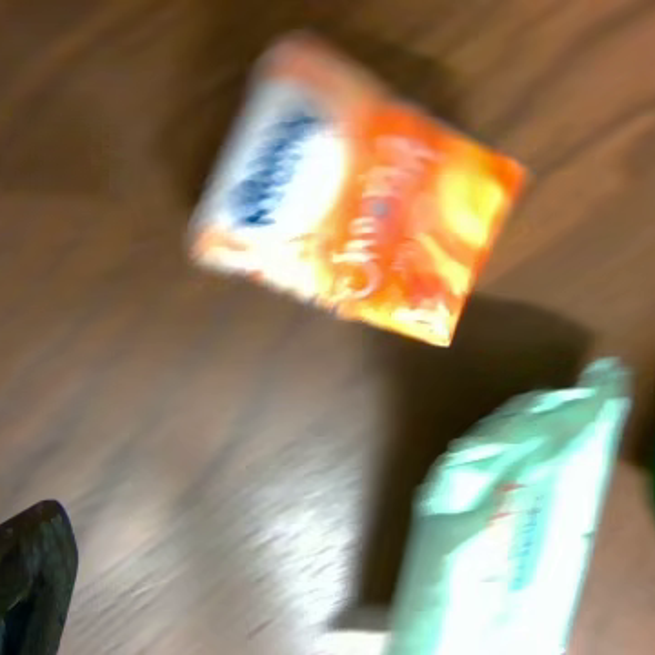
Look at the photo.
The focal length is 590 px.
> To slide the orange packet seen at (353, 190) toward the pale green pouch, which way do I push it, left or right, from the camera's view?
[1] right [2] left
[1]
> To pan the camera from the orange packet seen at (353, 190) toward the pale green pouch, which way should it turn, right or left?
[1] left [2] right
[2]
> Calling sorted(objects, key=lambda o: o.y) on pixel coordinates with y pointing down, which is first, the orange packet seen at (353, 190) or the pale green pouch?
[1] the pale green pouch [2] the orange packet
[2]
